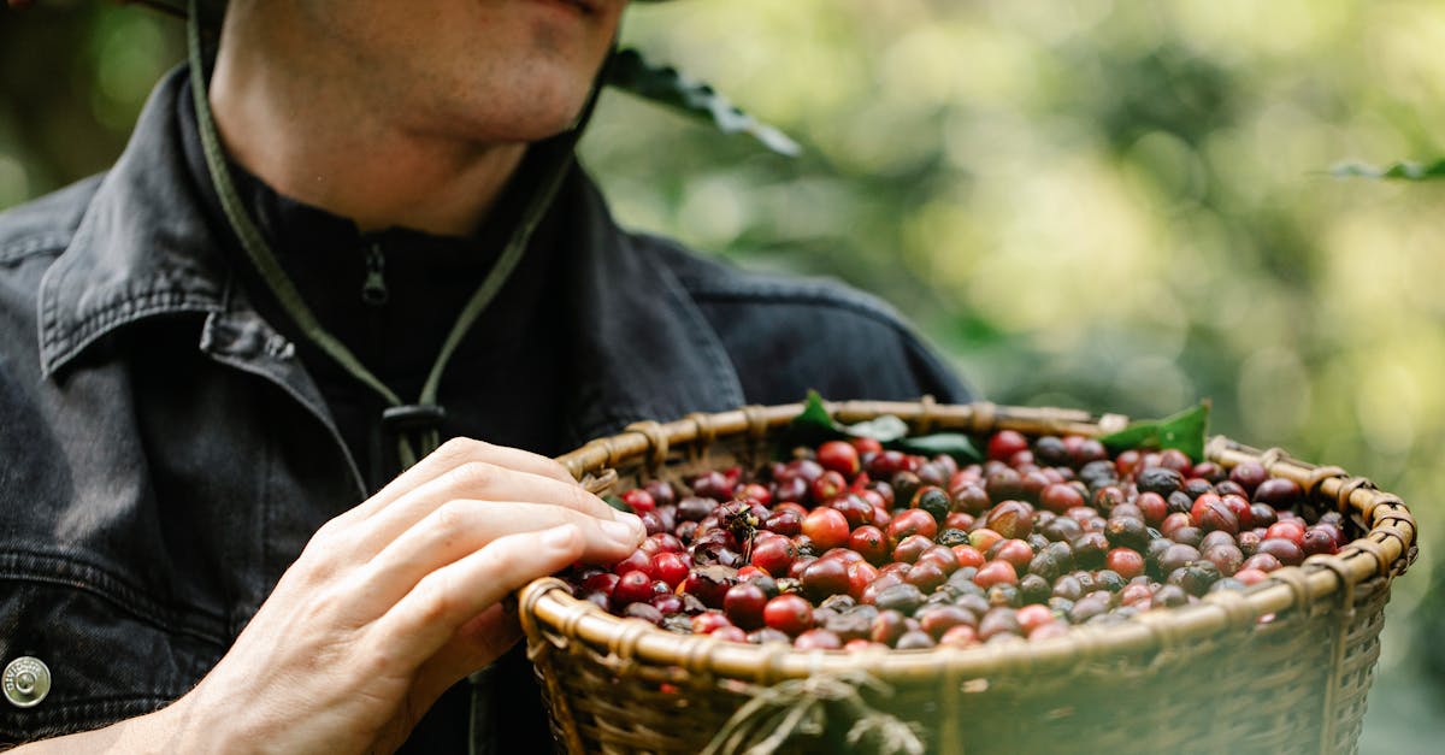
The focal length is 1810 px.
1. Depth estimate for the wicker basket at (983,689), please.
1: 30.5cm
2: 60.2cm
2
2. Depth estimate for the point at (479,518), please.
1: 146.7cm
2: 69.7cm
3: 15.8cm
4: 33.1cm
2
3. Depth estimate for the woven basket rim at (990,656), please.
1: 130.8cm
2: 12.4cm
3: 27.2cm
4: 59.7cm
4
4. Depth estimate for the point at (526,571), please.
1: 68.0cm
2: 36.6cm
1
5. Depth estimate for the point at (10,540), please.
1: 85.0cm
2: 55.0cm
1
6. Depth estimate for the point at (417,595), please.
1: 118.3cm
2: 68.8cm
3: 39.9cm
4: 203.7cm
2
